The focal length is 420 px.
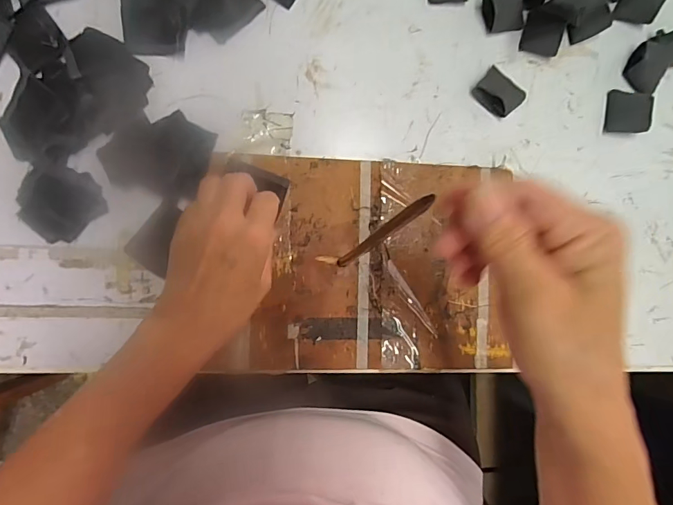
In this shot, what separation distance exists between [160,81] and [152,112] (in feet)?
0.112

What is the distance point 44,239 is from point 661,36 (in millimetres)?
587

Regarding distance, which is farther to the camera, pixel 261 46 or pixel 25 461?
pixel 261 46

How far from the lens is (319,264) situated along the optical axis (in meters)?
0.350

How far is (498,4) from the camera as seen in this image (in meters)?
0.373

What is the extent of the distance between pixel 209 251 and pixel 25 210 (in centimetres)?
17.9

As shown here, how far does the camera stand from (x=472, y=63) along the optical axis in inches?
15.47

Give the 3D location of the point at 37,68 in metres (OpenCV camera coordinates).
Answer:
(-0.241, -0.148, 0.338)

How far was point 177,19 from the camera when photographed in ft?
1.140

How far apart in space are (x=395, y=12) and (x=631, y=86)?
0.782 ft

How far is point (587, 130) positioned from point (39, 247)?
1.629 feet

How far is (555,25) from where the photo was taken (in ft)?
1.274

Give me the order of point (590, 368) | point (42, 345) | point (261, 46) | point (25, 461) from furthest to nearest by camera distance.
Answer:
1. point (261, 46)
2. point (42, 345)
3. point (25, 461)
4. point (590, 368)

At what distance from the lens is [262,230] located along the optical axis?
281 millimetres

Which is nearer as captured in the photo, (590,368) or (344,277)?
(590,368)

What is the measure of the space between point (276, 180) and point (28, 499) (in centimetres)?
25.6

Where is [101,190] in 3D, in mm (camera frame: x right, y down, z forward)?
(-193, -51, 343)

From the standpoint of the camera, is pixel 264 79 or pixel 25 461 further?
pixel 264 79

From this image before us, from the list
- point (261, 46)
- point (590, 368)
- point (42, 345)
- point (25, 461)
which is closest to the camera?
point (590, 368)

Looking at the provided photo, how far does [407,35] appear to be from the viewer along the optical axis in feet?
1.273

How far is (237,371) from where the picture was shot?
0.332m

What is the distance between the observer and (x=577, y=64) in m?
0.404

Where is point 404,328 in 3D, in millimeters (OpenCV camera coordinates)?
(58, 66, 359)
